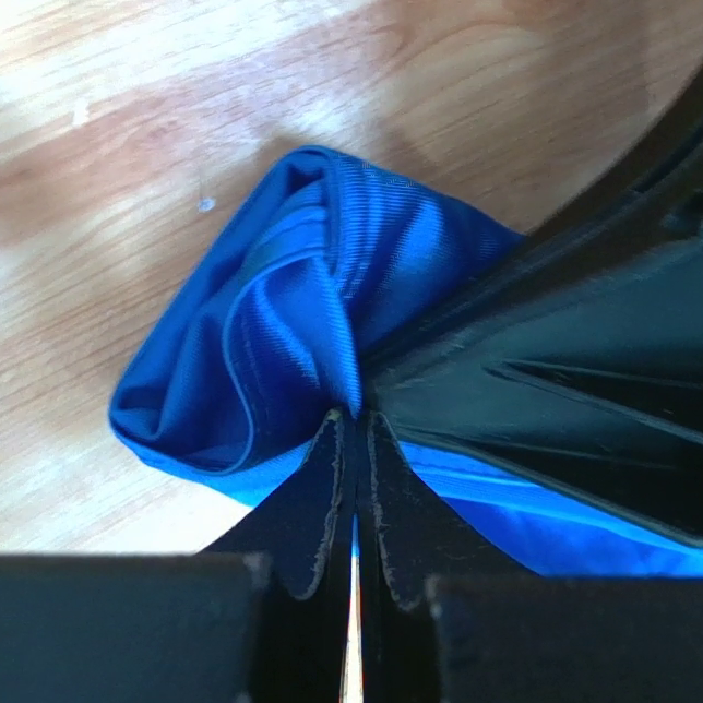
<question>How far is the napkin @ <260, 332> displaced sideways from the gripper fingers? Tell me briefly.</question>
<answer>From here, 1.7 cm to the left.</answer>
